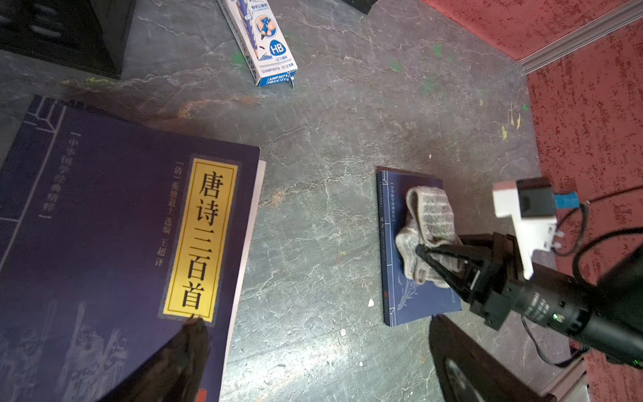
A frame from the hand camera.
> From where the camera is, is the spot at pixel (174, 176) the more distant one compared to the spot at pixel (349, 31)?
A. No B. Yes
A
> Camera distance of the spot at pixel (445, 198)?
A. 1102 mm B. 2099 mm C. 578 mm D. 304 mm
D
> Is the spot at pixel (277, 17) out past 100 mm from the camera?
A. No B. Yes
B
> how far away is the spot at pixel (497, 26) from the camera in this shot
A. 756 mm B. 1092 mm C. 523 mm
C
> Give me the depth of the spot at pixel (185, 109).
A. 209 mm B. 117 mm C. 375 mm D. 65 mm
A
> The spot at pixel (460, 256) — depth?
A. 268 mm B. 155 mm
A
